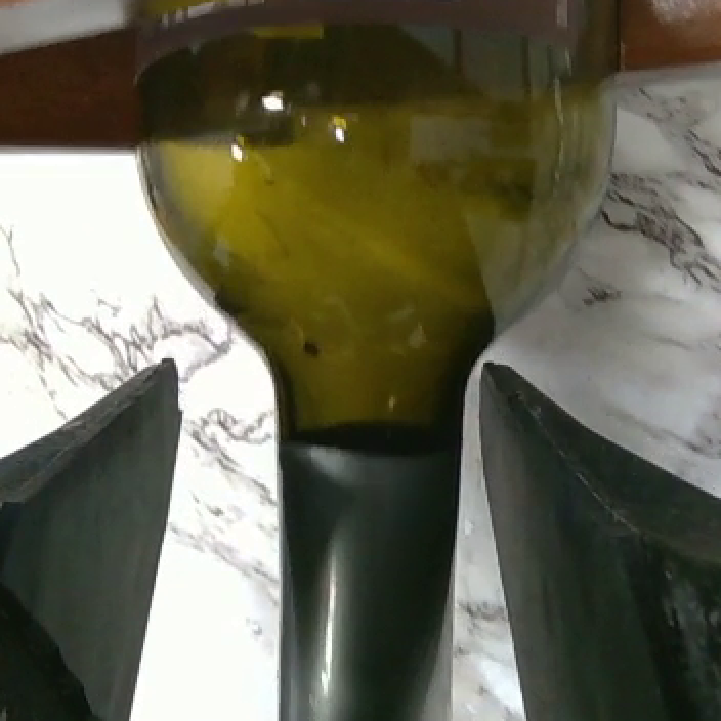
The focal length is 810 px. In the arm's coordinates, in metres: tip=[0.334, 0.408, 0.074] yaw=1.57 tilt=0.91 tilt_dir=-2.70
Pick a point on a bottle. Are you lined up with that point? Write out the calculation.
Bottle: at (382, 183)
Spot straight below the gripper: (444, 346)
Offset right in the picture ≈ 0.027 m, after correcting for the viewing angle (in raw pixels, the point is left of the landing spot)
Offset up in the picture ≈ 0.035 m
Picture right, in the arm's axes = (cos(yaw), sin(yaw)) = (cos(1.57), sin(1.57)) = (0.001, 1.000)
Picture up, in the arm's axes = (-sin(yaw), cos(yaw)) = (-1.000, 0.001)
Move = offset right × picture right + offset up × picture up = 0.027 × (0.001, 1.000) + 0.035 × (-1.000, 0.001) = (-0.035, 0.027) m
Goal = tip + move = (0.334, 0.408) + (-0.035, 0.027) = (0.299, 0.435) m
Length of the move = √((-0.035)² + 0.027²) = 0.044 m
Lined up (within 0.02 m)? 0.044 ≥ 0.02, so no
